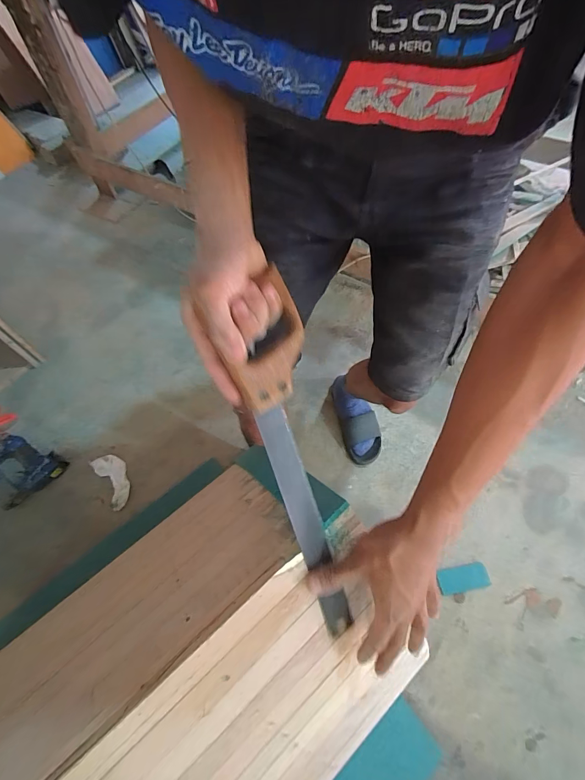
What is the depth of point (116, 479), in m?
0.99
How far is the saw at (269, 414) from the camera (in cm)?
35.0
